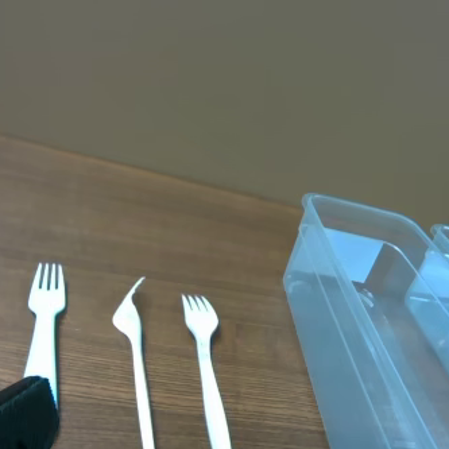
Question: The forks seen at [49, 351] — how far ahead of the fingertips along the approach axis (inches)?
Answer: Roughly 6.5in.

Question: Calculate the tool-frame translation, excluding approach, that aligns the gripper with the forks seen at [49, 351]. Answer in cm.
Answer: Go 14.8cm to the left and 12.7cm down.

